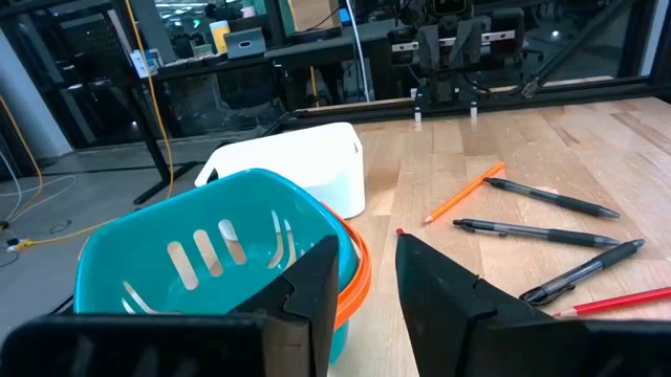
Input: Compared to the spot at pixel [463, 306], how much farther from the lens is the spot at pixel [245, 74], in cm?
Output: about 290.7 cm
Input: Compared to the spot at pixel [84, 269], how much farther from the lens is the spot at pixel [34, 79], in cm?
Output: about 338.4 cm
Input: Compared to the spot at pixel [280, 246], how much farther from the lens is the spot at pixel [5, 125], in cm?
Output: about 321.4 cm
